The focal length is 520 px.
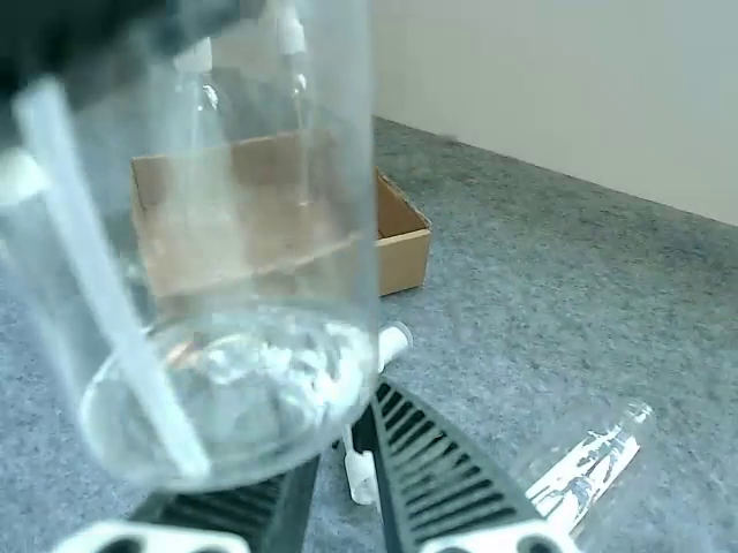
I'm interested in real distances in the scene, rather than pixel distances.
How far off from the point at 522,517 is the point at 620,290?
0.28 meters

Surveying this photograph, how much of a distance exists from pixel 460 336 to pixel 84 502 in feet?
0.63

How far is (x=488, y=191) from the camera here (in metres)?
0.42

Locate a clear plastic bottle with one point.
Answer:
(232, 347)

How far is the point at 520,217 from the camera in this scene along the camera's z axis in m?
0.40

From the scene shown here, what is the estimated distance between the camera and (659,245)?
37.2 cm

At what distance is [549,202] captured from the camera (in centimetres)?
41.6

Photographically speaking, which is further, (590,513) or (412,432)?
(590,513)

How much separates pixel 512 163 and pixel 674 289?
0.18 m

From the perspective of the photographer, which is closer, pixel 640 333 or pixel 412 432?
pixel 412 432

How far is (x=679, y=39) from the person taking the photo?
0.36 metres

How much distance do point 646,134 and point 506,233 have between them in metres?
0.14

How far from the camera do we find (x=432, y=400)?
0.26m

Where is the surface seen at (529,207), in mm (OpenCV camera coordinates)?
(115, -54, 407)

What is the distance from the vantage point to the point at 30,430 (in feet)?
0.77

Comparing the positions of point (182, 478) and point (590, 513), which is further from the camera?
point (590, 513)

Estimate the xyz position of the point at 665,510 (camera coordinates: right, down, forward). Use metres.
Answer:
(0.119, 0.098, 0.218)

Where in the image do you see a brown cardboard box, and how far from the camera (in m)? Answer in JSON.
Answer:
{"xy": [397, 248], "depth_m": 0.290}

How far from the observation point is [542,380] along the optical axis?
27.1cm

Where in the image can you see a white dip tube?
[104, 288]
